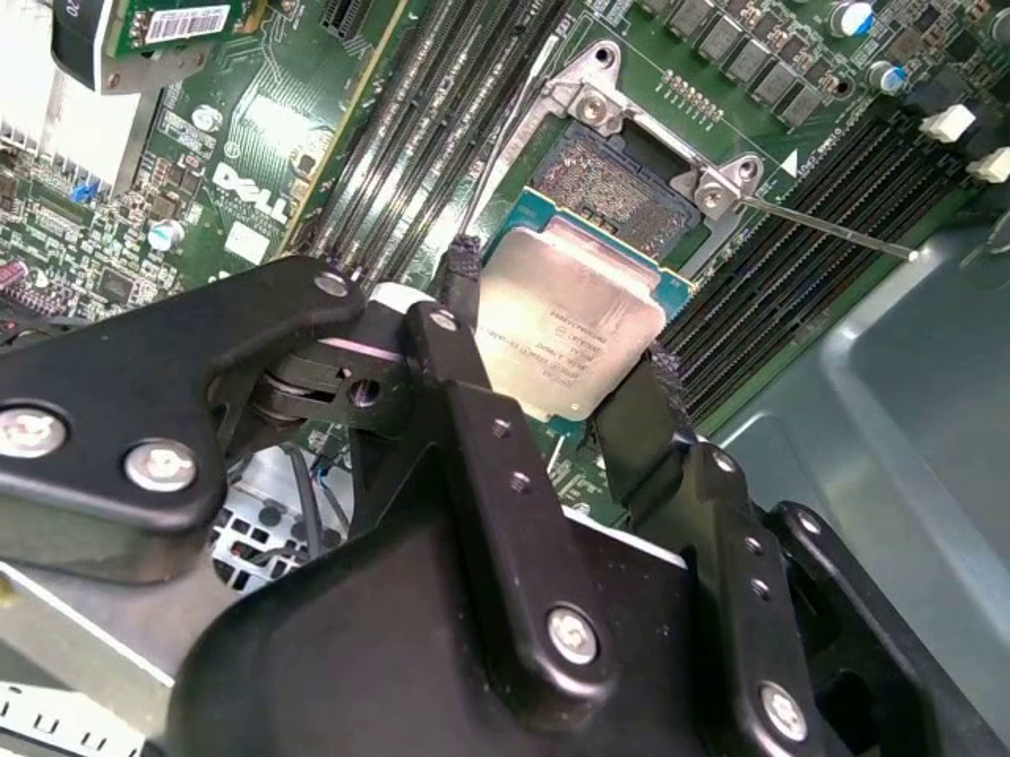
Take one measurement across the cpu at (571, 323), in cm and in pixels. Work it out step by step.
Real size ≈ 4.3 cm
Endpoints: (483, 266), (634, 364)
Size in the image = √((634 − 483)² + (364 − 266)²) = 180 px
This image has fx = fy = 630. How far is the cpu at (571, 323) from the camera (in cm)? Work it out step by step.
Depth = focal length × real size / size in the image = 630 × 4.3 / 180 = 15.1 cm
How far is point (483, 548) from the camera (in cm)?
6.8
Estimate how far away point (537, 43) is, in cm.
17.7
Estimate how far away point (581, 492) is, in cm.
26.9
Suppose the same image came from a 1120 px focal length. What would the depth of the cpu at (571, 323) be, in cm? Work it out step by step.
Depth = focal length × real size / size in the image = 1120 × 4.3 / 180 = 26.8 cm
